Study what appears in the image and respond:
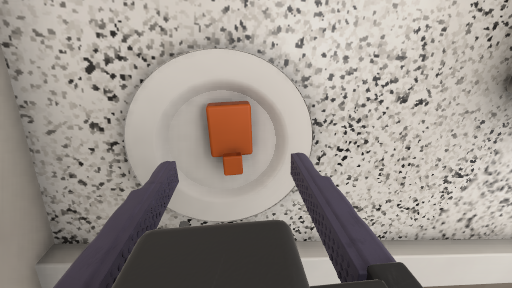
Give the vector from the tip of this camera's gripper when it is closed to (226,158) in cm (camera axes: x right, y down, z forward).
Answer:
(-1.2, -0.4, 4.3)

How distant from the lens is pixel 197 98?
214mm

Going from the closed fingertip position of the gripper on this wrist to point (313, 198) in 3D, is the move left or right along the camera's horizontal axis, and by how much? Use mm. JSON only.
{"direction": "right", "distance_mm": 44}

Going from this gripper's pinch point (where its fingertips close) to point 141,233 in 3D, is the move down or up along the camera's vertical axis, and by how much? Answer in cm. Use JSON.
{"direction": "down", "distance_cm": 2.3}

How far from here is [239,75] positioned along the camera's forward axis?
0.666 feet

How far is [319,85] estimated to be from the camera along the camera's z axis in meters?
0.229

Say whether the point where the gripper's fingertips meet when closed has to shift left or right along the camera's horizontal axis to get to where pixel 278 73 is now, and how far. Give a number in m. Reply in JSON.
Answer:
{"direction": "right", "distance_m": 0.035}

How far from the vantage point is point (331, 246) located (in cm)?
9.5

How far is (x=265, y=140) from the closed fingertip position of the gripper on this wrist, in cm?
7.9

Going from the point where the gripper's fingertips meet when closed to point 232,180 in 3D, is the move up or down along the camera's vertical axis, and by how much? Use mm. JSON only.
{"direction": "down", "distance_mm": 23}

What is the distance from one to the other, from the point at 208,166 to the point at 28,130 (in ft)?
0.542

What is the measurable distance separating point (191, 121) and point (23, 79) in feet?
0.464

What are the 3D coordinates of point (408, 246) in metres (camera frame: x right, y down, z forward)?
(0.207, 0.139, 0.315)

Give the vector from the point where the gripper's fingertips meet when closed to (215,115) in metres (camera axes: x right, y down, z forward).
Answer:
(-0.020, -0.042, 0.037)

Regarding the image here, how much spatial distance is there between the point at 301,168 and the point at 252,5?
146mm

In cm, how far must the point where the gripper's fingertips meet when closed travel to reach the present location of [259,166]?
8.5

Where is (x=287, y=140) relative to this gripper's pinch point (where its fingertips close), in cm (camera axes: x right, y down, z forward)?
(4.7, -2.0, 6.6)

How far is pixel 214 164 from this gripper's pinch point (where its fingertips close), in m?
0.080

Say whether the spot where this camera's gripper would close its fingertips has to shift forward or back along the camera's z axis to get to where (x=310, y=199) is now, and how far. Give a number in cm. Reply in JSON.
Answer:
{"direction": "back", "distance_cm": 4.4}

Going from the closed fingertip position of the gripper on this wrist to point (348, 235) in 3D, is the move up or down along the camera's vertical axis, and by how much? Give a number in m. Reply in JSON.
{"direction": "down", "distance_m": 0.017}
